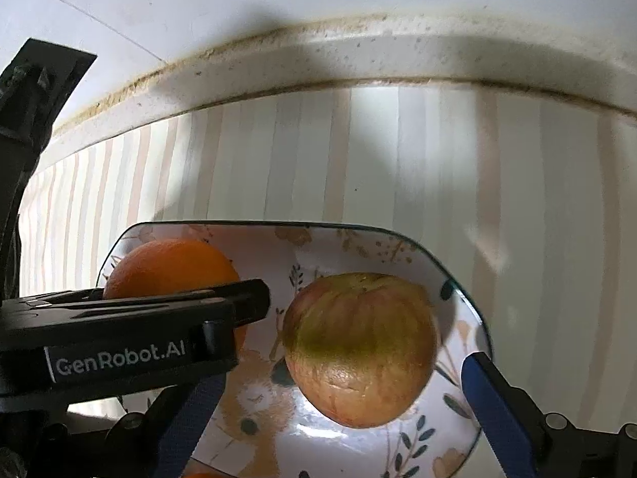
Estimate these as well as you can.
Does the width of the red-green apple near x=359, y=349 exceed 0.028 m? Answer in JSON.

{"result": true}

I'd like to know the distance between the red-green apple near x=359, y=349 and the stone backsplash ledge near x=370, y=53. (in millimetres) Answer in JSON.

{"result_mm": 143}

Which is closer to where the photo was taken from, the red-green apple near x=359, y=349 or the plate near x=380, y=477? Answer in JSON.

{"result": "red-green apple"}

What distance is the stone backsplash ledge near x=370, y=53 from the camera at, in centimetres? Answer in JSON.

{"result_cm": 13.6}

